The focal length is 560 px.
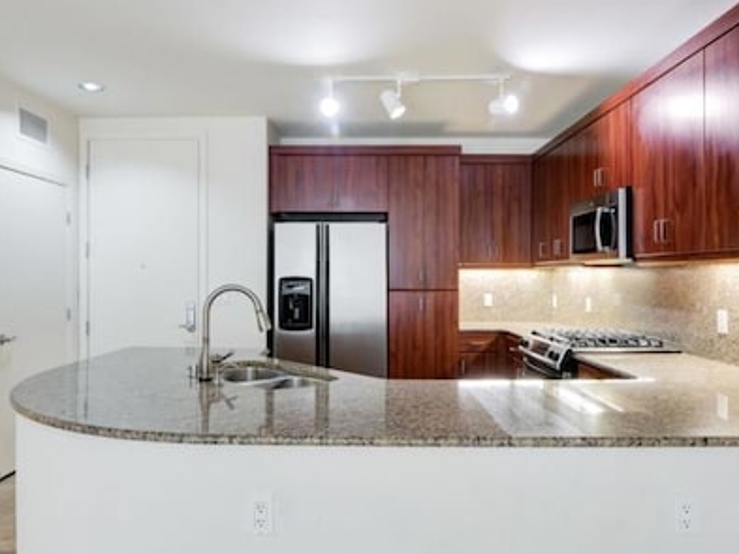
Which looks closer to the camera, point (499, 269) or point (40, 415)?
point (40, 415)

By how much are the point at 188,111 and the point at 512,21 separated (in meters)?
2.50

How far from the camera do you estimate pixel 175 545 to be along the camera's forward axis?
5.01 ft

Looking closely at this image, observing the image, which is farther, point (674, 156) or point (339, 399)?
point (674, 156)

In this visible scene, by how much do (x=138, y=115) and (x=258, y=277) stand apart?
5.04 feet

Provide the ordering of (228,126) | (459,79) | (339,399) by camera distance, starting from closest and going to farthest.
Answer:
(339,399), (459,79), (228,126)

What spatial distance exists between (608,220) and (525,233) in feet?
5.13

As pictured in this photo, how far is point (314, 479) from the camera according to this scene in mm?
1509

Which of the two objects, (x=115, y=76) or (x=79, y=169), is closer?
(x=115, y=76)

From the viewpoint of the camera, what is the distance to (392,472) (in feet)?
4.95

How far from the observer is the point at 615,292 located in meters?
3.97

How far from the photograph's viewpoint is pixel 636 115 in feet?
9.58

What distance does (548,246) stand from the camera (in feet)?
14.1

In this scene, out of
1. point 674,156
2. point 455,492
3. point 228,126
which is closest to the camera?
point 455,492

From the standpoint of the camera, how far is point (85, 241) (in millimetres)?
4233

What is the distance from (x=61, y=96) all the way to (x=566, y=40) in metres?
3.22

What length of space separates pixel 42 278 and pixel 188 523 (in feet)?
9.69

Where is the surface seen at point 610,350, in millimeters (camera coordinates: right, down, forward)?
(1342, 409, 3138)

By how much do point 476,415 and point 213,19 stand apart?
2.14 m

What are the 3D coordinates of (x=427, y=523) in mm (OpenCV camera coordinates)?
(155, 662, 1505)

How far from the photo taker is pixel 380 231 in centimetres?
422

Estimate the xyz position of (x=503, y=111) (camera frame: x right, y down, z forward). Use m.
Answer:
(0.77, -0.97, 3.25)

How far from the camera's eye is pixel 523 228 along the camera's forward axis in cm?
467
